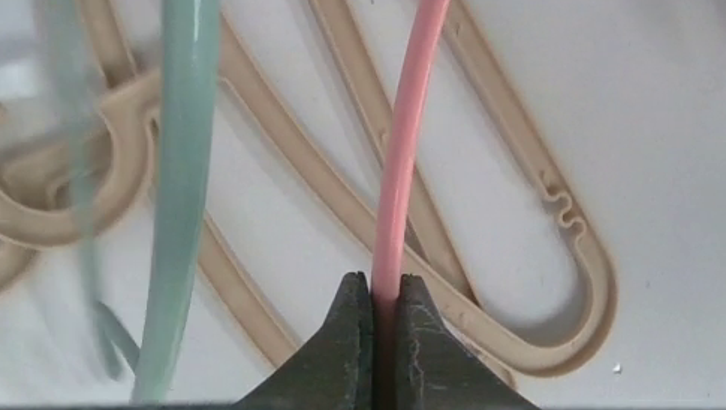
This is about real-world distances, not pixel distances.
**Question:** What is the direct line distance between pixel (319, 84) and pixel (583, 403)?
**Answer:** approximately 20.3 centimetres

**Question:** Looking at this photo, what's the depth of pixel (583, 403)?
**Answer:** approximately 31.6 centimetres

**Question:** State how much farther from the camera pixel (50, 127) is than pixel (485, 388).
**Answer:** approximately 19.6 centimetres

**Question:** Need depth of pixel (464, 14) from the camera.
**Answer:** approximately 30.3 centimetres

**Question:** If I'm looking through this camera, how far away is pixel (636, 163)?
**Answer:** approximately 32.1 centimetres

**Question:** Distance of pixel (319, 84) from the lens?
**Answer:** approximately 29.4 centimetres

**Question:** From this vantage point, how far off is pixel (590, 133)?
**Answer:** approximately 31.7 centimetres

